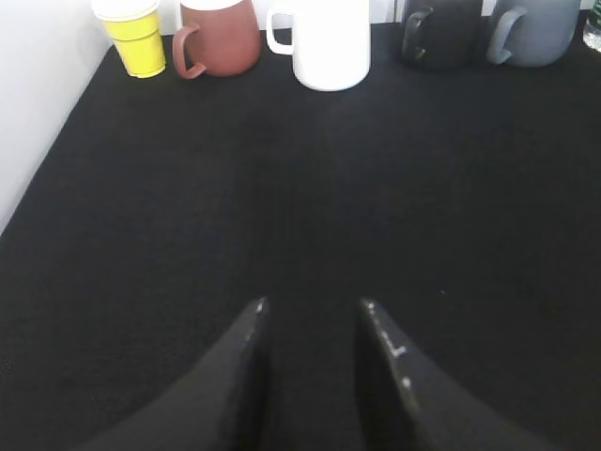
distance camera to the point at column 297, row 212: 38.6 centimeters
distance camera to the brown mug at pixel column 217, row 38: 52.0 centimeters
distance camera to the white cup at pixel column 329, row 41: 48.4 centimeters
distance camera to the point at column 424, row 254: 34.7 centimeters
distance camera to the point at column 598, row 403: 26.6 centimeters
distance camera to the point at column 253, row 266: 35.0 centimeters
